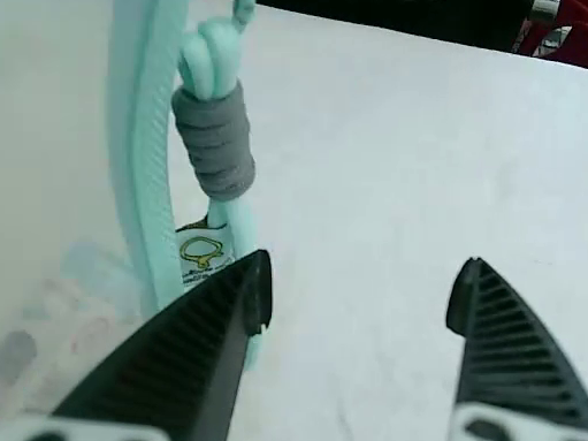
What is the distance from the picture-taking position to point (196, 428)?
8.7cm

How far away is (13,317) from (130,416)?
18.0 cm

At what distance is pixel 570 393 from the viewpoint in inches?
3.25

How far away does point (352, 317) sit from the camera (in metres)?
0.240

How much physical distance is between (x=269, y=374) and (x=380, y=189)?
11.8 centimetres

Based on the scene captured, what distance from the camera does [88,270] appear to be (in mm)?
252

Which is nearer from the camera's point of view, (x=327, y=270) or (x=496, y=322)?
(x=496, y=322)

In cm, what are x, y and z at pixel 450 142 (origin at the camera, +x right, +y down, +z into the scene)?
(9.5, -4.7, 31.0)

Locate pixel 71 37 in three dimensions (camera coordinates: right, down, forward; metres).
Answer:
(-0.145, -0.120, 0.343)

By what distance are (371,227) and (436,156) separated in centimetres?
6.9

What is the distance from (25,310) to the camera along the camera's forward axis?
23.9cm

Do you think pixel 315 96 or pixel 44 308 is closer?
pixel 44 308

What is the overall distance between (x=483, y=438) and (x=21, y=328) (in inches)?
8.51

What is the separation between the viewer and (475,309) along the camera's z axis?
106mm

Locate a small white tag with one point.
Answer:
[204, 252]

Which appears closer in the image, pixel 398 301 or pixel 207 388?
pixel 207 388

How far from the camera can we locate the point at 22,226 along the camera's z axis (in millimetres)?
264

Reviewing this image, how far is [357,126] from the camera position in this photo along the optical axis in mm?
311
